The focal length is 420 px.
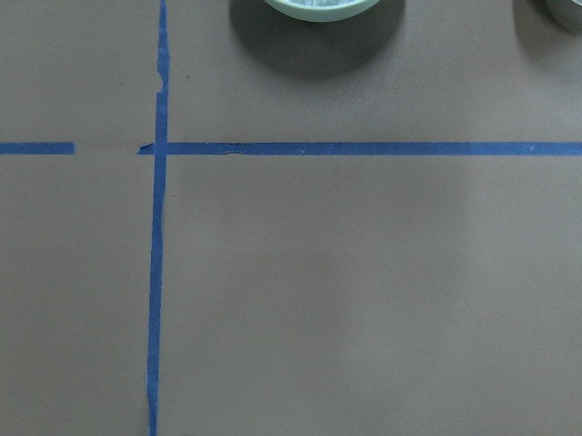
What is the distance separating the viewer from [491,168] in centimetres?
31.4

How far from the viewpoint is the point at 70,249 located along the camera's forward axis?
33.8 centimetres

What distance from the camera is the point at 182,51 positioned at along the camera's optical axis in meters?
0.336

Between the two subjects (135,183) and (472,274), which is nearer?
(472,274)

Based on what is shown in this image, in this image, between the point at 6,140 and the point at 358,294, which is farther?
the point at 6,140

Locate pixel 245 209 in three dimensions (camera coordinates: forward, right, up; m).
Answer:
(0.328, -0.036, 0.006)

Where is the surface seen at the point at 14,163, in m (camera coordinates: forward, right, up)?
(0.344, -0.228, 0.044)

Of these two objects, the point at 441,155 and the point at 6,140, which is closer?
the point at 441,155

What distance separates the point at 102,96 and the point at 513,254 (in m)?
0.342

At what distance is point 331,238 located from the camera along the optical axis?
32.2cm

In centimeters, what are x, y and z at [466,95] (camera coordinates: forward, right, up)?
(31.7, 13.2, 9.1)

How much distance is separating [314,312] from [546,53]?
10.34 inches

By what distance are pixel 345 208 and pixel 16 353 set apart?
0.289 metres

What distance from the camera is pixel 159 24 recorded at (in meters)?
0.338

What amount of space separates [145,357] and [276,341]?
4.14 inches

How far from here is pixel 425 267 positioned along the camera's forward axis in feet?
1.037

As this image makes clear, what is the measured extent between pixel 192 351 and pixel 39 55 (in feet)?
0.891

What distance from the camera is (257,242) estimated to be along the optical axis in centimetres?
32.7

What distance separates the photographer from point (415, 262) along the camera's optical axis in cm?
31.7

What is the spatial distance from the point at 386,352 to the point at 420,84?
0.205 metres

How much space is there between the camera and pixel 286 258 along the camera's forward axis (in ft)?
1.064
